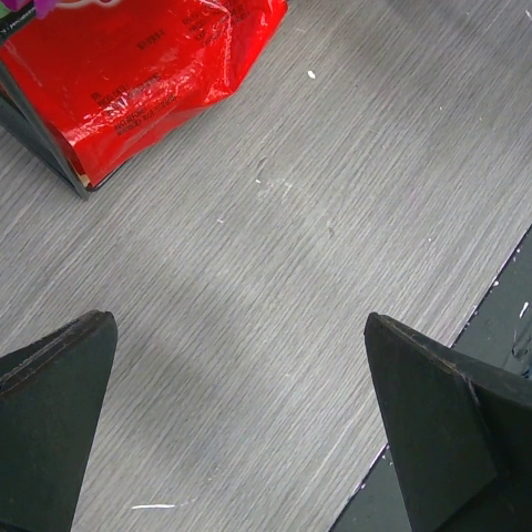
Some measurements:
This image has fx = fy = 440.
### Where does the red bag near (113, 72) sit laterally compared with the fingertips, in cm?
Around 5.3cm left.

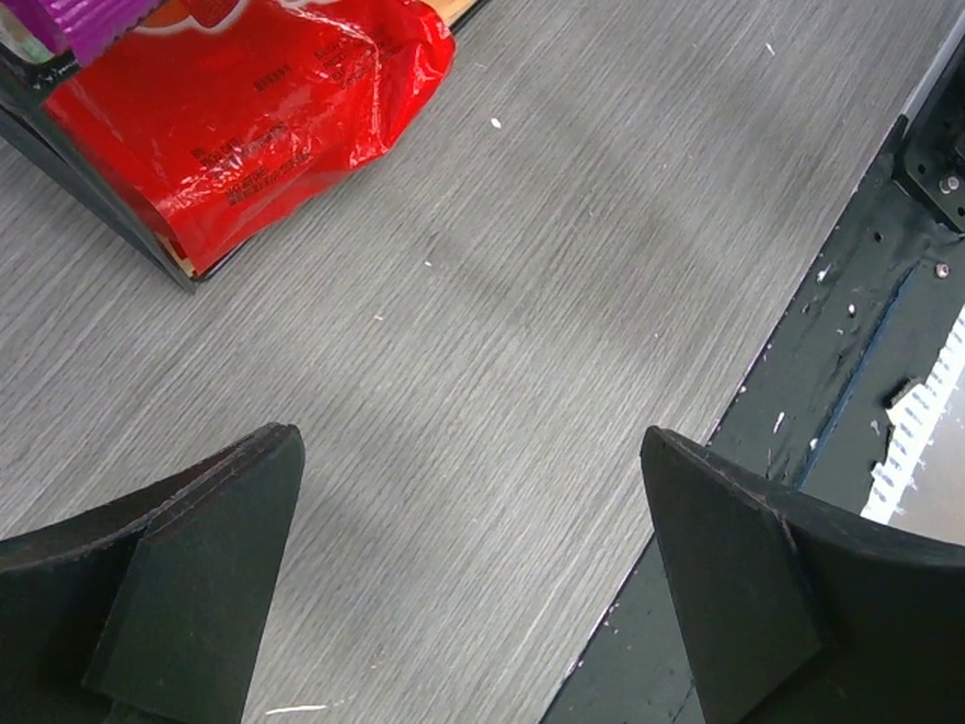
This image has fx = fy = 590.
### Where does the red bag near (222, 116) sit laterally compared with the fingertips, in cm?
Around 7.9cm left.

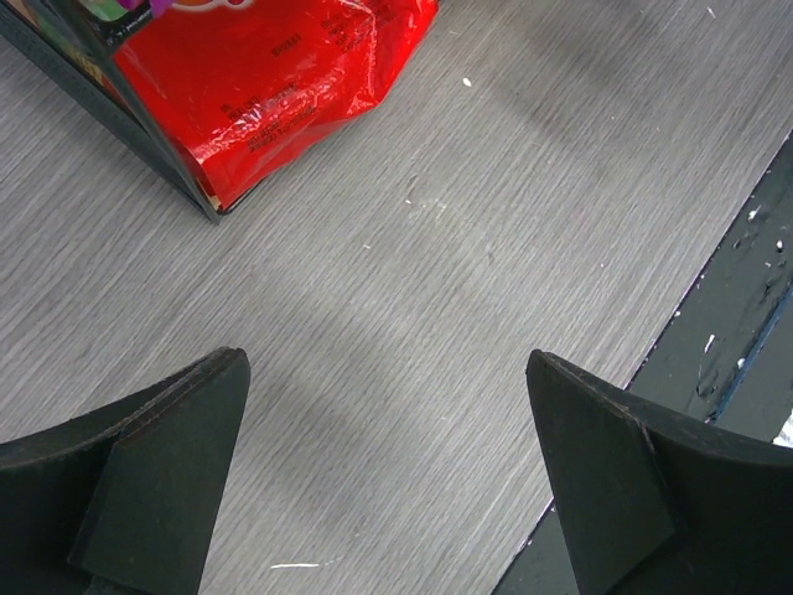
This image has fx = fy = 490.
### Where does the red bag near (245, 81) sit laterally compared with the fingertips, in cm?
Around 5.4cm left.

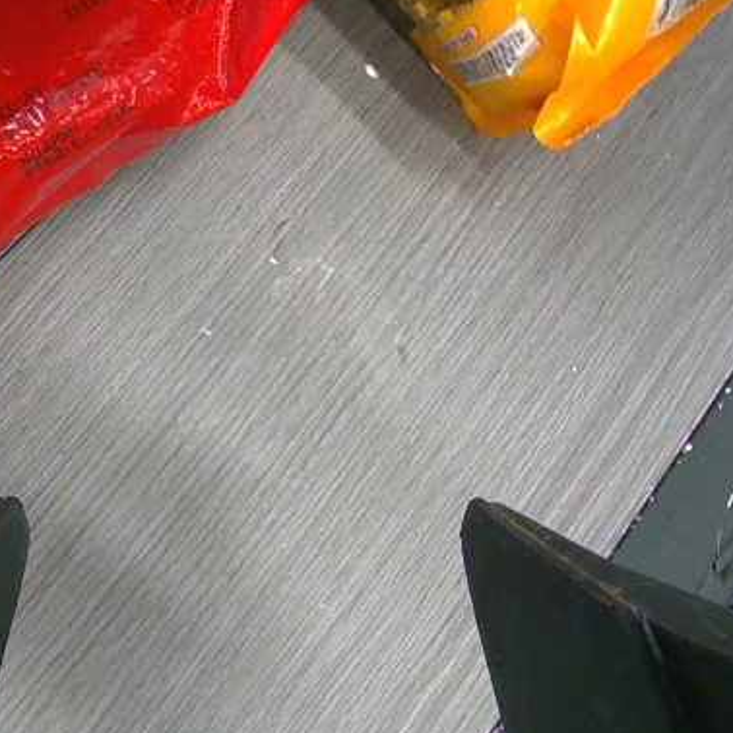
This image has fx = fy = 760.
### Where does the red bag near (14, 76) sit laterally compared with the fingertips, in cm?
Around 5.3cm left.

